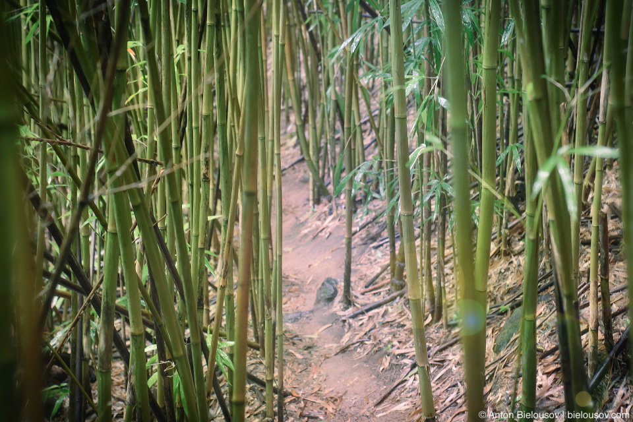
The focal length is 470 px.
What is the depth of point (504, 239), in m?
3.466
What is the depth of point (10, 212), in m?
1.048
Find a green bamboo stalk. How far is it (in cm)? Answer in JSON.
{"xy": [597, 208], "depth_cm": 214.0}
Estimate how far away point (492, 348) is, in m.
2.875
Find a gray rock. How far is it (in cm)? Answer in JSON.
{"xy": [508, 331], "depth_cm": 286.2}
